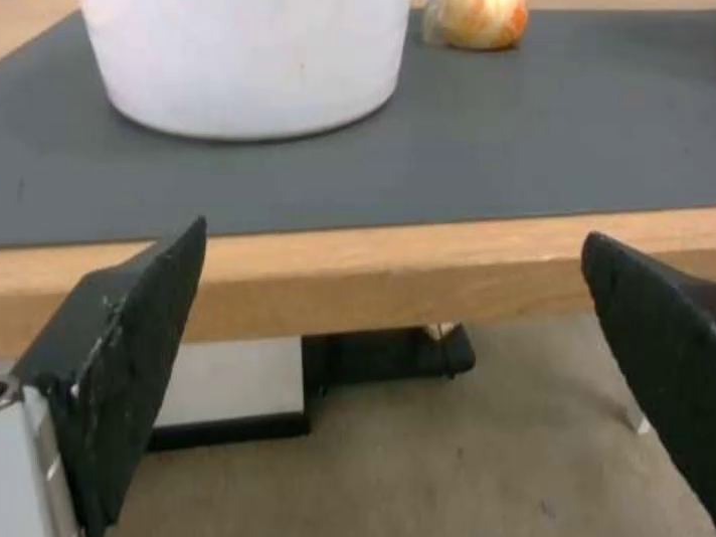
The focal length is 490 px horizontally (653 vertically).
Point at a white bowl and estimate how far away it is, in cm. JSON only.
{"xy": [245, 7], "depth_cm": 23.5}
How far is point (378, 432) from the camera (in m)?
1.186
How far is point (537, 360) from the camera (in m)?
1.375
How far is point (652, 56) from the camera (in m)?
0.438
